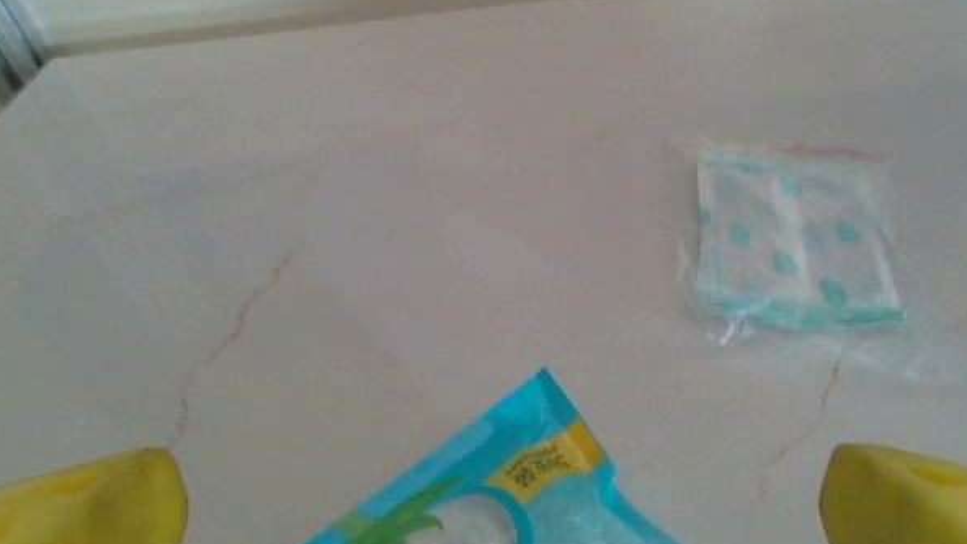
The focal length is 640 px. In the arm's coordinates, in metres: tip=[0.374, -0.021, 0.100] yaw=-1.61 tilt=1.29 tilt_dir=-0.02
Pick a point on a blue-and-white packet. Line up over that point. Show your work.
Blue-and-white packet: at (505, 535)
Where the gripper would land: below the image
Gap right in the image ≈ -0.004 m
Gap up in the image ≈ 0.024 m
Image right, in the arm's axes = (cos(yaw), sin(yaw)) = (cos(-1.61), sin(-1.61)) = (-0.039, -0.999)
Image up, in the arm's axes = (-sin(yaw), cos(yaw)) = (0.999, -0.039)
Move = gap right × image right + gap up × image up = -0.004 × (-0.039, -0.999) + 0.024 × (0.999, -0.039) = (0.024, 0.003) m
Target = tip + move = (0.374, -0.021) + (0.024, 0.003) = (0.398, -0.018) m
Distance to move = √(0.024² + 0.003²) = 0.024 m
Lined up already (within 0.02 m)? 0.024 ≥ 0.02, so no
